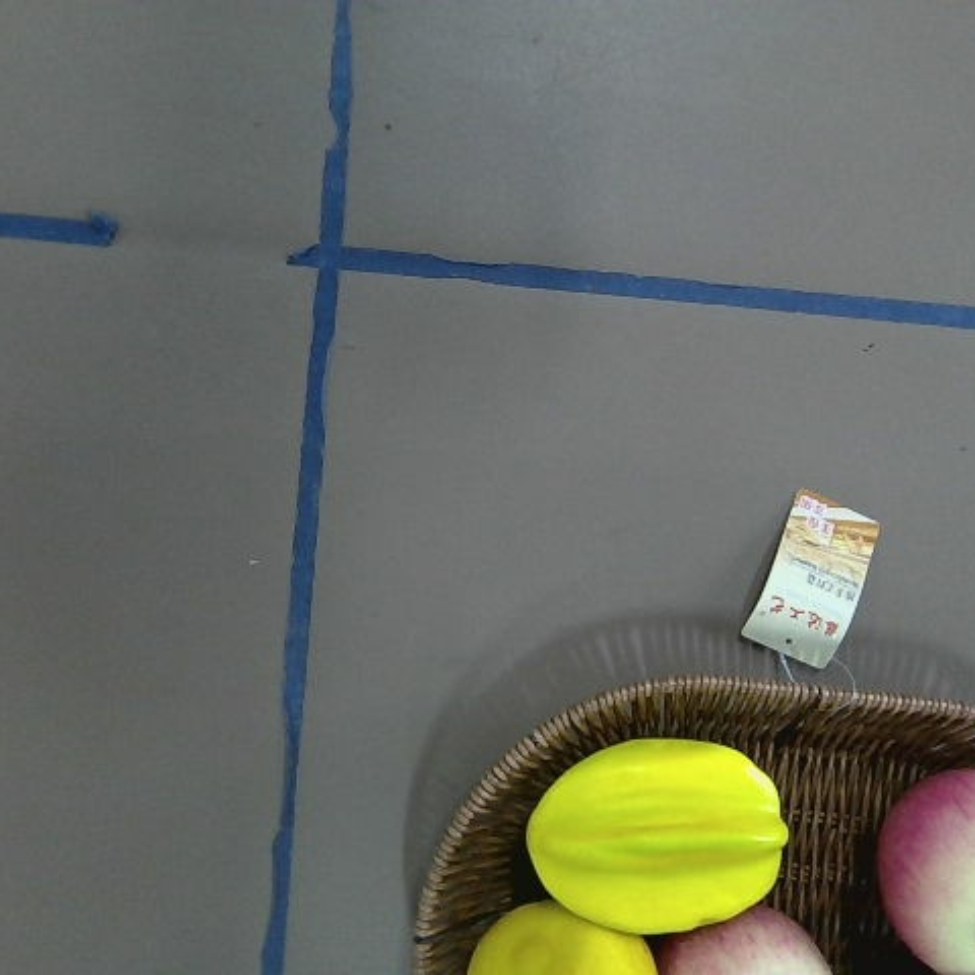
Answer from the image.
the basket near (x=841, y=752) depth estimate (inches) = 16.5
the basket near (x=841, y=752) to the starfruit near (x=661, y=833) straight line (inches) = 4.3
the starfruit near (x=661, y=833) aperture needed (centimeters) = 10.0
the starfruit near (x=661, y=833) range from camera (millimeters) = 355
